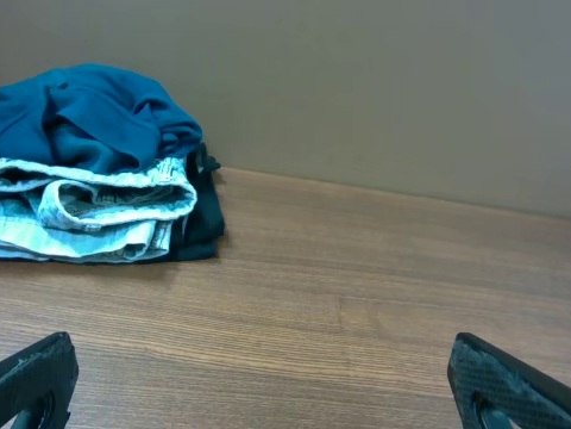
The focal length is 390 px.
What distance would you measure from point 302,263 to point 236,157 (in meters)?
0.255

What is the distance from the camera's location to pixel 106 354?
0.936 feet

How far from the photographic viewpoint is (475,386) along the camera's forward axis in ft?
0.283

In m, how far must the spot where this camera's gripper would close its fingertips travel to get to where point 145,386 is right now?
0.218

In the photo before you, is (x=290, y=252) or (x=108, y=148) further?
(x=290, y=252)

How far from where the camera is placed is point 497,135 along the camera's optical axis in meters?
0.607

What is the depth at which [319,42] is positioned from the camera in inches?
20.97

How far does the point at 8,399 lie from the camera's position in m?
0.069

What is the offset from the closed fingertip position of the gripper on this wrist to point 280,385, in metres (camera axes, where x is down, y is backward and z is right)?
(0.096, -0.198, 0.001)

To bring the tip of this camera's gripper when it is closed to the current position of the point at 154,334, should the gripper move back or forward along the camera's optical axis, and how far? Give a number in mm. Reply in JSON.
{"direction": "forward", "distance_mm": 216}

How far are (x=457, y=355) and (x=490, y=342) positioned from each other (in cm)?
33.6

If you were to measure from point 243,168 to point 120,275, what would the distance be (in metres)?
0.310

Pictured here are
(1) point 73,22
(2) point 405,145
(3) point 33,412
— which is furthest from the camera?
(2) point 405,145

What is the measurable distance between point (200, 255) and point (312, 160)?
288 millimetres

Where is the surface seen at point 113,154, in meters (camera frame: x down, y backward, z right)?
(-0.061, -0.383, -0.175)

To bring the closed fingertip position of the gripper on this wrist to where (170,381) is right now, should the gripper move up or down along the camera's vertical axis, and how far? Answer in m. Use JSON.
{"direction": "down", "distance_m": 0.088}

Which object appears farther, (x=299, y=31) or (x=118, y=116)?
(x=299, y=31)

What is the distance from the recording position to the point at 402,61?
21.55 inches

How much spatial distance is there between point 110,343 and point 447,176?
0.557 m

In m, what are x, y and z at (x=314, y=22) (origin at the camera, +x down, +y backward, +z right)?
(-0.258, -0.519, 0.038)

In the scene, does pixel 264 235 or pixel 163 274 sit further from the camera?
pixel 264 235

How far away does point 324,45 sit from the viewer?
0.535 metres

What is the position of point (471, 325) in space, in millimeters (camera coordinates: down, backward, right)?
(112, -395, 186)

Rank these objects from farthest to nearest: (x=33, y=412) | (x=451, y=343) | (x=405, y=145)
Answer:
(x=405, y=145) → (x=451, y=343) → (x=33, y=412)

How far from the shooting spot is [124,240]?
347mm

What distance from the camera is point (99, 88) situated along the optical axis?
0.436m

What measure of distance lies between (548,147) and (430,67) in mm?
240
